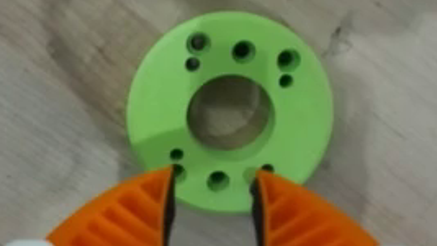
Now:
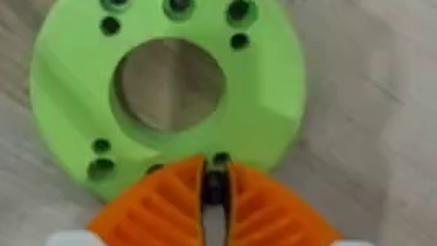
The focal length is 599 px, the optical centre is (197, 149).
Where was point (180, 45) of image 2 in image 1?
[243, 81]
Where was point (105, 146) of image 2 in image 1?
[179, 155]
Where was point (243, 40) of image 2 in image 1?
[288, 80]
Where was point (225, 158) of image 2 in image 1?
[268, 169]
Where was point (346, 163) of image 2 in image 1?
[358, 183]
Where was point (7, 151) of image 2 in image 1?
[96, 157]
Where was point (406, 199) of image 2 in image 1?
[405, 215]
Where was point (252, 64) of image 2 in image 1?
[294, 99]
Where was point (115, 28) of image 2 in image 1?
[195, 66]
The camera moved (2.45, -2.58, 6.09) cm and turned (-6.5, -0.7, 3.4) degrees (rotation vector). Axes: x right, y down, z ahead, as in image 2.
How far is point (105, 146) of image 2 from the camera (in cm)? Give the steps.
Same point in image 1: (179, 155)
Lens distortion: small
Corrected for the turn = (179, 155) rotated by (6.5, 0.7, -3.4) degrees = (185, 88)
Parallax in x = 185 - 105 = 80 px
Pixels from centre = 185 - 197 = -12 px
Depth = (focal length * move right - pixels from centre * move ahead) / parallax = (599 * 2.45 - (-12) * 6.09) / 80 = (1467.55 - (-73.08)) / 80 = 1540.63 / 80 = 19.3 cm
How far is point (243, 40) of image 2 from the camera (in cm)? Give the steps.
Same point in image 1: (288, 80)
Lens distortion: small
Corrected for the turn = (288, 80) rotated by (6.5, 0.7, -3.4) degrees = (291, 4)
Parallax in x = 291 - 243 = 48 px
Pixels from centre = 291 - 197 = 94 px
Depth = (focal length * move right - pixels from centre * move ahead) / parallax = (599 * 2.45 - 94 * 6.09) / 48 = (1467.55 - 572.46) / 48 = 895.09 / 48 = 18.6 cm
